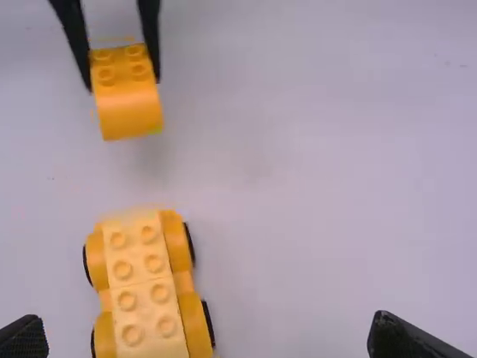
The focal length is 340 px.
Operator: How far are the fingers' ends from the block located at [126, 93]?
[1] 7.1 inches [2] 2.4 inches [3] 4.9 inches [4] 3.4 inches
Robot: 3
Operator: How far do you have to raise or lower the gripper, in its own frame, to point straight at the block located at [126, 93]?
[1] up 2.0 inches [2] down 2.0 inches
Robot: 1
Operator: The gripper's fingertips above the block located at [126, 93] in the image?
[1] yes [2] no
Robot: 2
